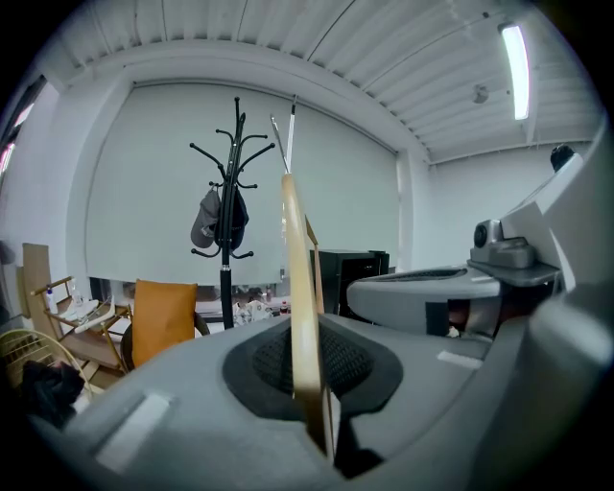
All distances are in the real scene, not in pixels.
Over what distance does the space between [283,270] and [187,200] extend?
0.908 meters

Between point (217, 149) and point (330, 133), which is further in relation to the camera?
point (330, 133)

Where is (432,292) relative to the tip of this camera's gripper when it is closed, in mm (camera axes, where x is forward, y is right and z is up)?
(-53, 54, 29)

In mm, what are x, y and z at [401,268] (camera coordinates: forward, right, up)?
(1910, 1386, -366)

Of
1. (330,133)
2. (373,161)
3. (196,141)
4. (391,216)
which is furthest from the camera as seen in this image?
(391,216)

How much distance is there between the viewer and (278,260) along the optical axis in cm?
115.7

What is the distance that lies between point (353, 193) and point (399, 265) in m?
1.310

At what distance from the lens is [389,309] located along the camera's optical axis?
0.078 metres

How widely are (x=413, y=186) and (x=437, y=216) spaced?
962 millimetres

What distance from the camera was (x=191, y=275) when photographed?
860 mm

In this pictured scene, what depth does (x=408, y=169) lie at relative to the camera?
70.46 inches

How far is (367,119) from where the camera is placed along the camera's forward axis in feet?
4.596

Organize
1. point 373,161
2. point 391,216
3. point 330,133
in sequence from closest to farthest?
1. point 330,133
2. point 373,161
3. point 391,216

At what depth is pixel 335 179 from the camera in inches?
54.48

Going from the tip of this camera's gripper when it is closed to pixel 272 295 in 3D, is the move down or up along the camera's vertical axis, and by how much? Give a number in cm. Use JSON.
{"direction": "down", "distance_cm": 55.1}

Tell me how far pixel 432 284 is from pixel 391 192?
2247mm

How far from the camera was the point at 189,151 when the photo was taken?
0.794 meters

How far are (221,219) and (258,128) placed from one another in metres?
1.001

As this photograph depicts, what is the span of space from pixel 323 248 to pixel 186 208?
1167 millimetres

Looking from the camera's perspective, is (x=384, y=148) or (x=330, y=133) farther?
(x=384, y=148)

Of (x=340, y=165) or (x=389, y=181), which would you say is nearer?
(x=340, y=165)

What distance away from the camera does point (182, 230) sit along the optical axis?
82.5 cm

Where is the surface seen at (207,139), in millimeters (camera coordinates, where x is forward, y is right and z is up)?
(844, -777, 809)

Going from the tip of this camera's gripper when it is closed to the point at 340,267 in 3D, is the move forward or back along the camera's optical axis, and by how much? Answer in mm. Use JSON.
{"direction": "forward", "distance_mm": 614}

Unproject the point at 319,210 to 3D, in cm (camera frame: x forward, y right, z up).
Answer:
(131.1, 11.2, 30.5)

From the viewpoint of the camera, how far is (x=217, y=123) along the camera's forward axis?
0.858m

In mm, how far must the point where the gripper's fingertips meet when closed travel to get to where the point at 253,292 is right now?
1453
